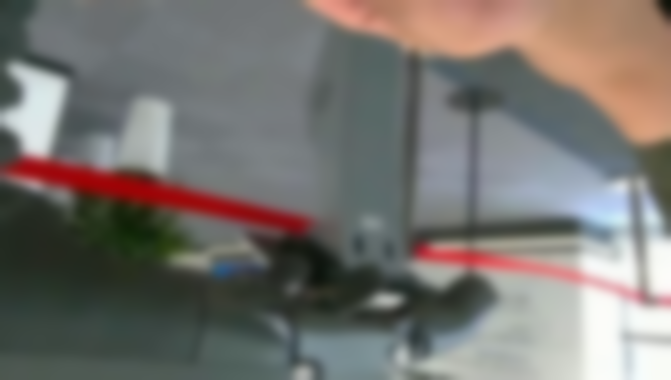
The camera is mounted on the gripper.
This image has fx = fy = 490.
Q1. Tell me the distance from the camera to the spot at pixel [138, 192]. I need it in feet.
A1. 3.7

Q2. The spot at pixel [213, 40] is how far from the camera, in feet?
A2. 6.9

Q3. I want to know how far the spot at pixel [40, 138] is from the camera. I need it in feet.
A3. 8.0

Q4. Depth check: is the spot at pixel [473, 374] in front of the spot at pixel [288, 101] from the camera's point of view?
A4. nope

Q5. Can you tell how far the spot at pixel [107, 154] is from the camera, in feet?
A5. 11.6

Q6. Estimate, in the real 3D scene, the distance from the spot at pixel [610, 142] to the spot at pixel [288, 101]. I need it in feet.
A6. 6.4

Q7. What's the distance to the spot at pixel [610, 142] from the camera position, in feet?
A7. 9.6

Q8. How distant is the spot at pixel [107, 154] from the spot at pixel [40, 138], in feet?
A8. 3.6

